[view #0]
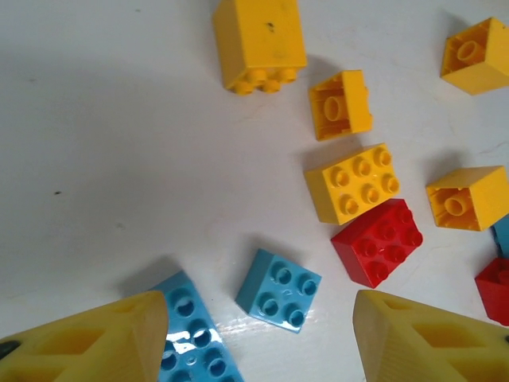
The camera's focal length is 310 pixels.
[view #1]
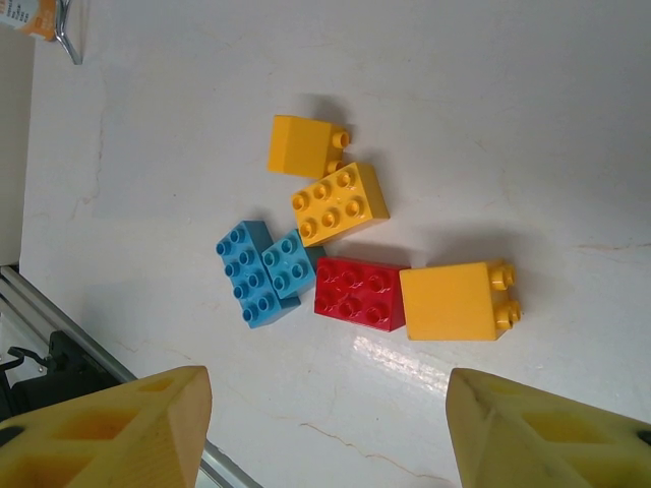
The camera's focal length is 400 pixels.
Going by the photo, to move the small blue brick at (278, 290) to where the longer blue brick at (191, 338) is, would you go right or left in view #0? Left
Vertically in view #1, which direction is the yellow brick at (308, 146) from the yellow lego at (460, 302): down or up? Up
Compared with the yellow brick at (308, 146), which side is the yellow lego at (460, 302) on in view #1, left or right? Right
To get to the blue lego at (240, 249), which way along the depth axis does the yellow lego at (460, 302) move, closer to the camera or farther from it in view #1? Farther
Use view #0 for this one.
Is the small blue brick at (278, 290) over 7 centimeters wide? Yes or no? No
